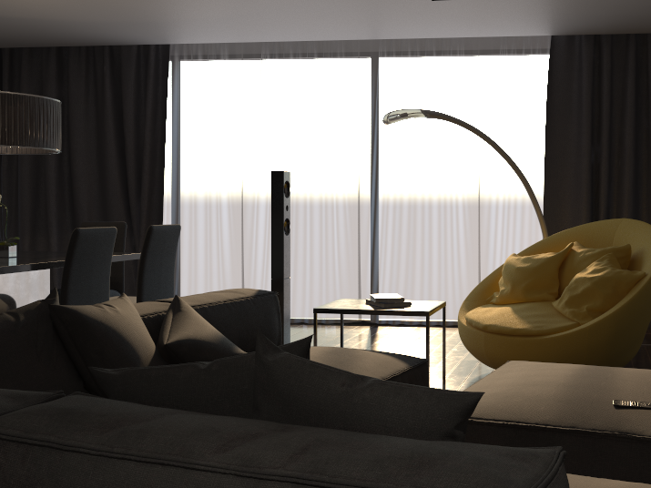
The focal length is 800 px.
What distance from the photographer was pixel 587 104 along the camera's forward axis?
6403 millimetres

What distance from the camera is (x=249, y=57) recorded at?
7.50 meters

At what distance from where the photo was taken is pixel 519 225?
22.9ft

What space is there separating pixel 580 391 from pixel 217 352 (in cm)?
132

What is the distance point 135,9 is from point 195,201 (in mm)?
2126

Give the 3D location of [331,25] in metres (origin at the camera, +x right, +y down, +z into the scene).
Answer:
(0.05, -1.71, 6.28)

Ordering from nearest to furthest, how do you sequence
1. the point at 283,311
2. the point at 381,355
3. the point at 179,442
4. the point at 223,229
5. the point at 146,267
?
1. the point at 179,442
2. the point at 381,355
3. the point at 283,311
4. the point at 146,267
5. the point at 223,229

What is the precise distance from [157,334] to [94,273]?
55.8 inches

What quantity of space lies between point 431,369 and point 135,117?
388cm

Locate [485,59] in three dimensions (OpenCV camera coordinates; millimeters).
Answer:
(1426, -1649, 6992)

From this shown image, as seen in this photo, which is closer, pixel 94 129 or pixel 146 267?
pixel 146 267

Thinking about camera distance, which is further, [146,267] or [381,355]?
[146,267]

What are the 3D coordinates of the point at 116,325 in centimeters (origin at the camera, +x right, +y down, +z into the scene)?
(-69, 27, 281)

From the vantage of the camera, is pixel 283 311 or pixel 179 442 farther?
pixel 283 311

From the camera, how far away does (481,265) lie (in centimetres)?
709

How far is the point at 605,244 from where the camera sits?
5212 millimetres

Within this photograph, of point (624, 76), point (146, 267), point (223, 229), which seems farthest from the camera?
point (223, 229)

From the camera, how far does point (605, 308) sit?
446 cm

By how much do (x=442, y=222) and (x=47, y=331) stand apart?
16.2 feet

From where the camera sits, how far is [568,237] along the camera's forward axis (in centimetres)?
550

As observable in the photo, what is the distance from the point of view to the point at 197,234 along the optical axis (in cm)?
766

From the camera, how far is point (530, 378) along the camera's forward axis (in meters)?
2.97

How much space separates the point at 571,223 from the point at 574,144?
0.67 metres
